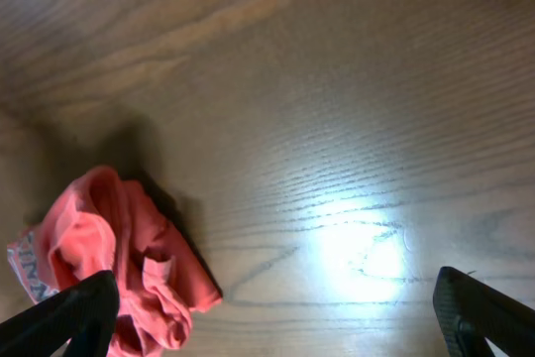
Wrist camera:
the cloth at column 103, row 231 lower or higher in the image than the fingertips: higher
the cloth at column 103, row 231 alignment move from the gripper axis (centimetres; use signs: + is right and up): -14, -7
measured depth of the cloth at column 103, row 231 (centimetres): 25
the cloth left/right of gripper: left
